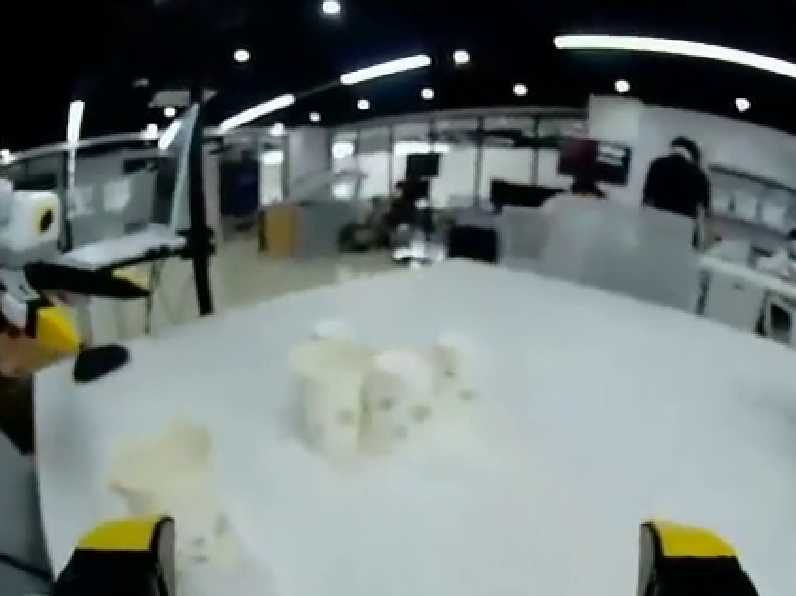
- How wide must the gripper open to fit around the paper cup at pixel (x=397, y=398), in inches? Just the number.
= 2.2
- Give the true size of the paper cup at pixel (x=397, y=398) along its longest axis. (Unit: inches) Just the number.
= 3.1
